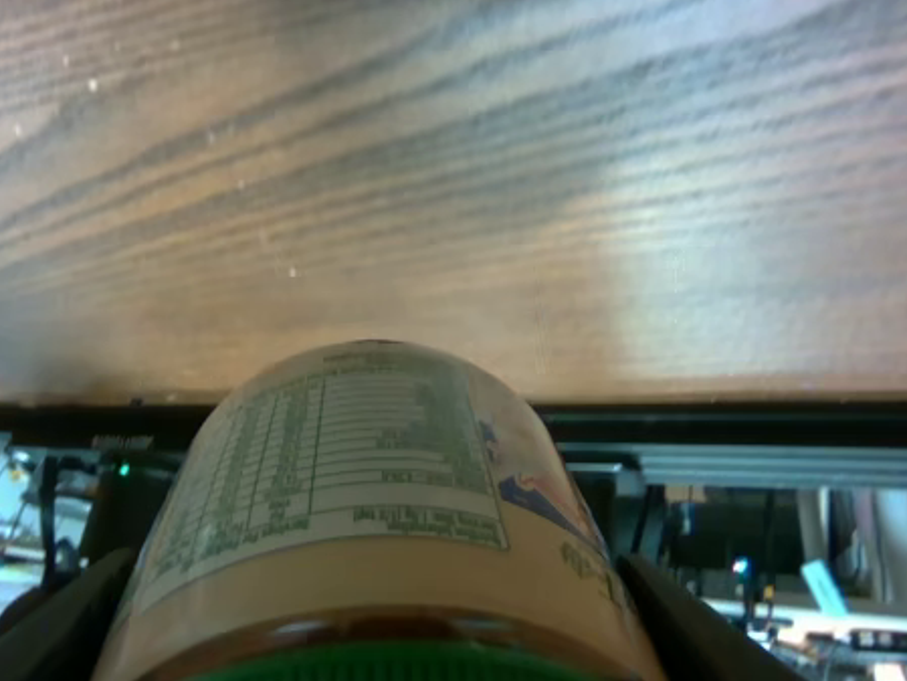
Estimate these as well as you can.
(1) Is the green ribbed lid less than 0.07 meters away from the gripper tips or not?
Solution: Yes
